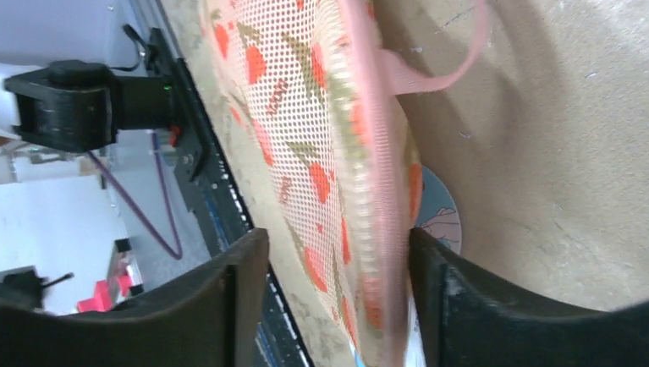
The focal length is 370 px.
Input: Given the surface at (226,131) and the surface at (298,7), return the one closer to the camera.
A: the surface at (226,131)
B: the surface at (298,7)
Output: B
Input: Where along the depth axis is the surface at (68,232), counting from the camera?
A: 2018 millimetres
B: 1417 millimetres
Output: A
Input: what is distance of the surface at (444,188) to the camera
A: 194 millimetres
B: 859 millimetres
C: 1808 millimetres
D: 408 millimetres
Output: A
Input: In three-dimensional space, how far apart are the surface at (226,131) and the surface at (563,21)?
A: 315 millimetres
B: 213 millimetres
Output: A
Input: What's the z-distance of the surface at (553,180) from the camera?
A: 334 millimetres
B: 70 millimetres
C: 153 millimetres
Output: C
